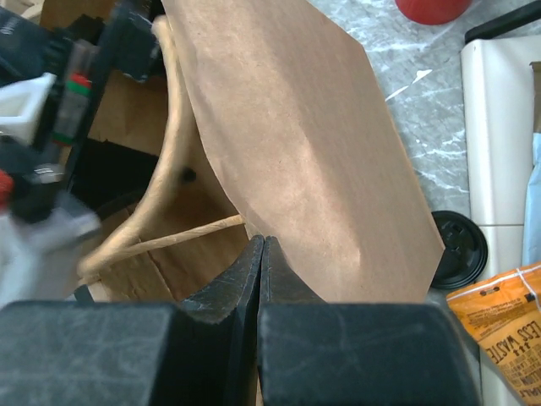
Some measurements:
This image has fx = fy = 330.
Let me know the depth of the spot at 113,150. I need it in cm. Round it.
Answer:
20
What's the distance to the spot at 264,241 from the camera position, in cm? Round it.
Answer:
13
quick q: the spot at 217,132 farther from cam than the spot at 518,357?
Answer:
no
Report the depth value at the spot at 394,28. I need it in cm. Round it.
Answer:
45
